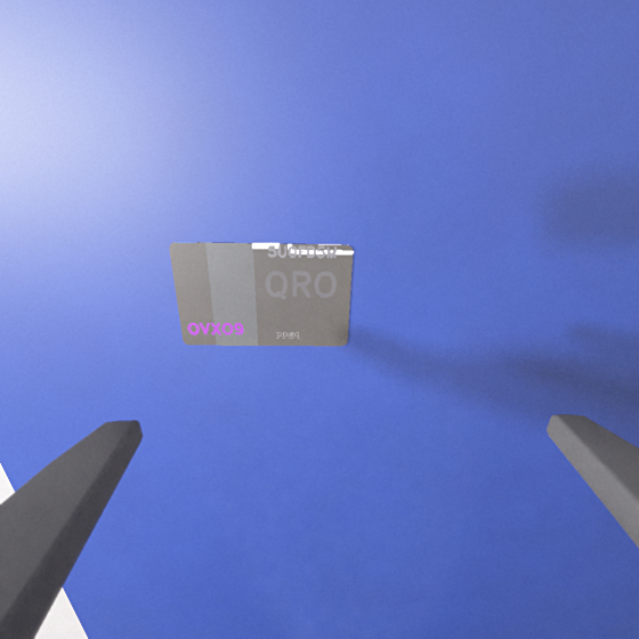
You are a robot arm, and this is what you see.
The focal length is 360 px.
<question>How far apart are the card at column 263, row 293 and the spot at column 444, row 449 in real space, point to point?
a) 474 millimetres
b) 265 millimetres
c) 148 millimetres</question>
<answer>c)</answer>
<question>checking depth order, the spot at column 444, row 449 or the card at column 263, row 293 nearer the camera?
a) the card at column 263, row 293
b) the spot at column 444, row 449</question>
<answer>a)</answer>
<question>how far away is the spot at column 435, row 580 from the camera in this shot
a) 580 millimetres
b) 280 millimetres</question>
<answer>b)</answer>
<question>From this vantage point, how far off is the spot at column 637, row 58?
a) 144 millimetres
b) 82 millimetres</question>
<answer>a)</answer>
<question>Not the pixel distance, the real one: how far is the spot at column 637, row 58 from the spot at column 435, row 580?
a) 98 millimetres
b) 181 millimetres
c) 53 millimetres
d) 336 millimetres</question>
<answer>d)</answer>
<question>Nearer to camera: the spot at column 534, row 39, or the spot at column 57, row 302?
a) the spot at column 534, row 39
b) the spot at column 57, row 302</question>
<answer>a)</answer>
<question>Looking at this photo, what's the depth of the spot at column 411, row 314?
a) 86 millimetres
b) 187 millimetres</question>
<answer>b)</answer>
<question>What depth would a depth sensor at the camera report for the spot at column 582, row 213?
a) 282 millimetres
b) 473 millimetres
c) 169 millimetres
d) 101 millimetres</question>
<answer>c)</answer>
